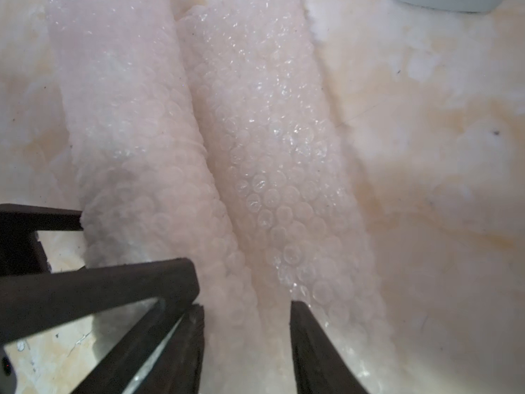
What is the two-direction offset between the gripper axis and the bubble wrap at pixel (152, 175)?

left by 0.044 metres, then up by 0.043 metres

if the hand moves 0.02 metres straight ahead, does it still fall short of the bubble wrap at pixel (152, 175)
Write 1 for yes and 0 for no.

1

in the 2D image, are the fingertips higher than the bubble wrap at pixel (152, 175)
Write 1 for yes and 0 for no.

0

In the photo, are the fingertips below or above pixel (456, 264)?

below

